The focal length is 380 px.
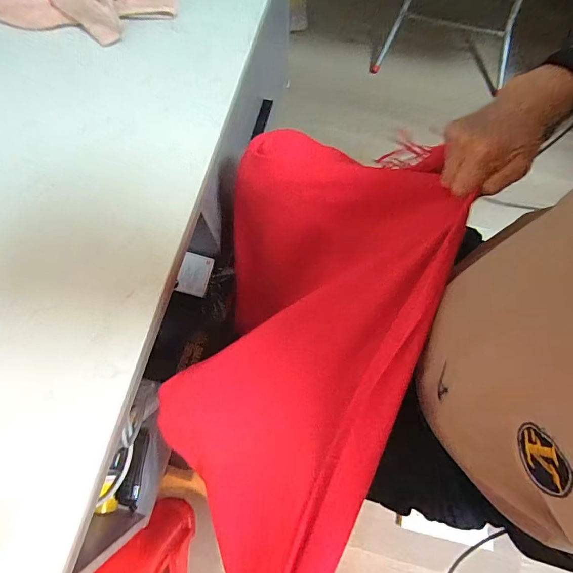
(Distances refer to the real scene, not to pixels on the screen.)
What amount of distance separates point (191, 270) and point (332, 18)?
100.7 cm

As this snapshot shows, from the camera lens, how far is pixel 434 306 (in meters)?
0.373

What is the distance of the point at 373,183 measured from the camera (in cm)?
45.1

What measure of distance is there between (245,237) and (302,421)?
307mm

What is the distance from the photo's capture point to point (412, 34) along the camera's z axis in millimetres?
1109

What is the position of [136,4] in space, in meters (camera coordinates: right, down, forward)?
(-0.226, -0.424, 0.571)

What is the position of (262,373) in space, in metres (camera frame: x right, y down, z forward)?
(-0.028, 0.101, 0.441)

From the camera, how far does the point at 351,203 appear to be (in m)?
0.473

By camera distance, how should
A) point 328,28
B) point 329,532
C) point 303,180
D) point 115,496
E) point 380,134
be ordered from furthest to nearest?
point 328,28 > point 380,134 > point 115,496 > point 303,180 > point 329,532

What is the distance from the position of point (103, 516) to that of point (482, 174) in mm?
713

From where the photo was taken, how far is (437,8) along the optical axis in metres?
1.206

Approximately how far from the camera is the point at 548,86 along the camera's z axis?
37.4 cm

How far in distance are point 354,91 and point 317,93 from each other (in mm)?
125

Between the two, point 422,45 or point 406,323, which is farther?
point 422,45

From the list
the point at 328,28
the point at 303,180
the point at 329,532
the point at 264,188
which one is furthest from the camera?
the point at 328,28

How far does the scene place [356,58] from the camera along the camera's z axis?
4.013 feet

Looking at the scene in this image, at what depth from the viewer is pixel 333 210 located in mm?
484

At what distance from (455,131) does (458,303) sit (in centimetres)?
18.4

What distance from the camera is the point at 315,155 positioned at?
473 millimetres

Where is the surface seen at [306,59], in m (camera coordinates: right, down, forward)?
(0.061, -0.692, 1.156)

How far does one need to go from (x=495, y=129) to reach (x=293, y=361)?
322mm

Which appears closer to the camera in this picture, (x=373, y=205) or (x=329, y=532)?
(x=329, y=532)
